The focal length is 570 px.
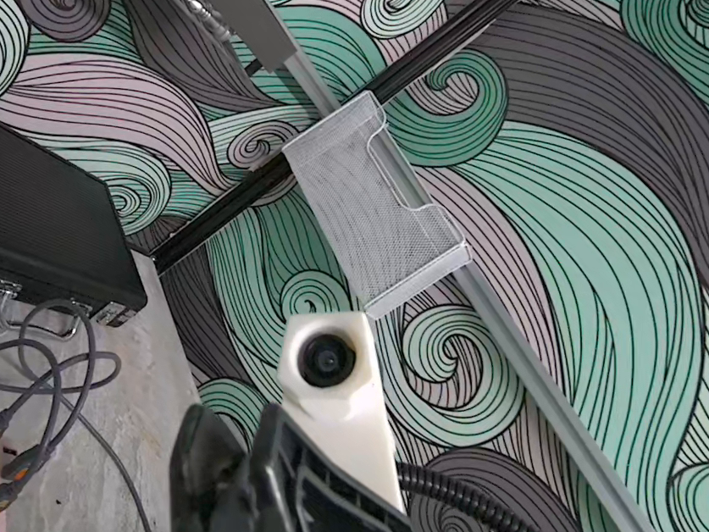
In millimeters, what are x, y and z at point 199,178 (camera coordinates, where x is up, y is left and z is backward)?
(132, 254, -888)

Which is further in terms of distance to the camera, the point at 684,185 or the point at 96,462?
the point at 684,185

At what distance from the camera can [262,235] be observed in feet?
3.089

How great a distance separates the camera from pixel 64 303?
1.945 feet

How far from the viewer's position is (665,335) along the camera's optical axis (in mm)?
750

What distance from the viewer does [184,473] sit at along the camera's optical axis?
0.341 ft

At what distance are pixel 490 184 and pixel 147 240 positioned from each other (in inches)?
21.78

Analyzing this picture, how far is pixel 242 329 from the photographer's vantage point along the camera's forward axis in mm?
912

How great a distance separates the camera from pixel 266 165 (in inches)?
37.35

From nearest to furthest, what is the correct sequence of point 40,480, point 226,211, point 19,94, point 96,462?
point 40,480
point 96,462
point 19,94
point 226,211

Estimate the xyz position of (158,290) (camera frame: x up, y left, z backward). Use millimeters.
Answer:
(-38, 315, -875)

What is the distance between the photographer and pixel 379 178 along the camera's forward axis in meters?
0.815

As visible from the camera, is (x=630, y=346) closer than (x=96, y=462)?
No

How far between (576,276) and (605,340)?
7.7 centimetres

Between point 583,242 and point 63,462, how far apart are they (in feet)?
2.155

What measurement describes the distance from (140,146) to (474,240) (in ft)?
1.596

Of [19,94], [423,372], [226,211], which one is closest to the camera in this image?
[19,94]

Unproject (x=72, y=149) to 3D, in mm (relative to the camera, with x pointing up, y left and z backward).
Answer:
(147, 384, -706)

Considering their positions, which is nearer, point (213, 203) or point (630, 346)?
point (630, 346)

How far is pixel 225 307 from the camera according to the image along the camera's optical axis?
93.0cm

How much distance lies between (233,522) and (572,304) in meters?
0.749

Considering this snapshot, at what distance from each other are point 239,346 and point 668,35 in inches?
28.24

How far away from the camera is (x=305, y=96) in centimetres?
86.9
